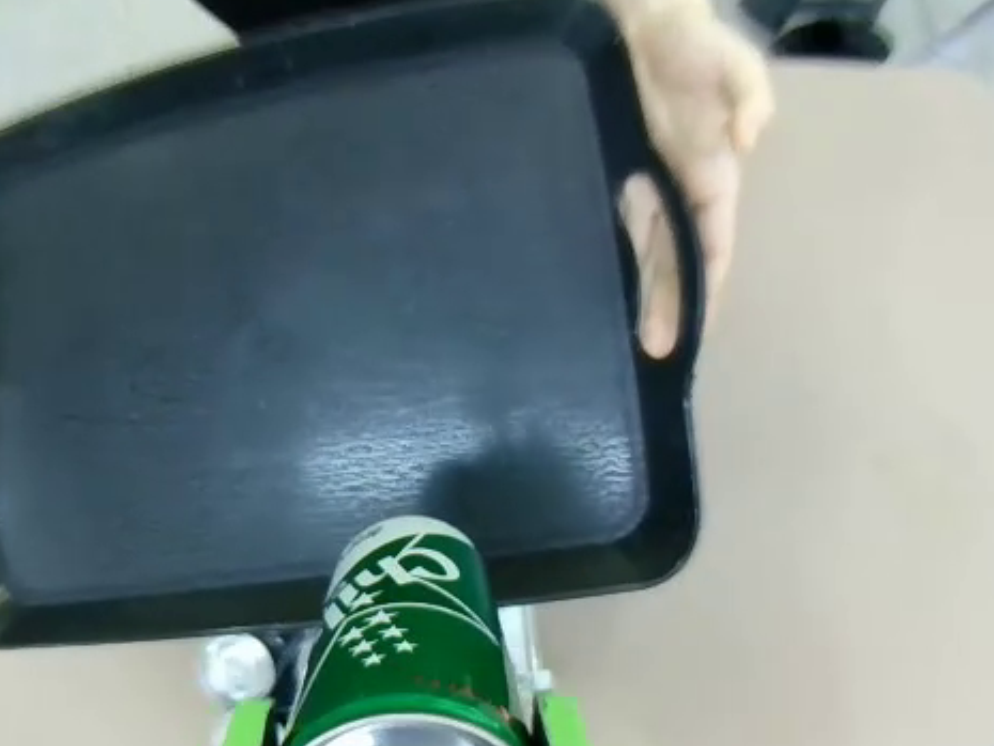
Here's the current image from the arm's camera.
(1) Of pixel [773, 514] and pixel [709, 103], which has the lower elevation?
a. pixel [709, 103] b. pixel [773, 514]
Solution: b
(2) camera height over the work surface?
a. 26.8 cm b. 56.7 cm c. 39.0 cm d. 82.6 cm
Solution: b
